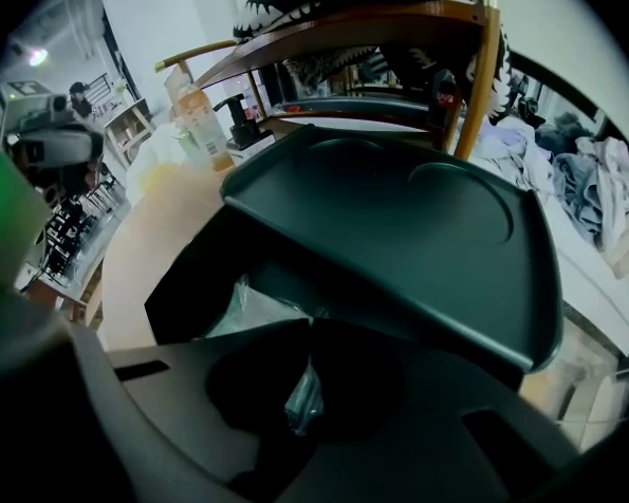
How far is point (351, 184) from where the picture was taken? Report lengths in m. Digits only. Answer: 0.117
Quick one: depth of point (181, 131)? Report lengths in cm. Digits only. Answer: 26.6
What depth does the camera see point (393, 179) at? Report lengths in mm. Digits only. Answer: 112
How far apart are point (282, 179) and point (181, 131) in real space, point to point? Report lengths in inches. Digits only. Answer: 16.0
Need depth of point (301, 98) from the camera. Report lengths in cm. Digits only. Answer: 85.8
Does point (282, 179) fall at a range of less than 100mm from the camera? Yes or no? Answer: no
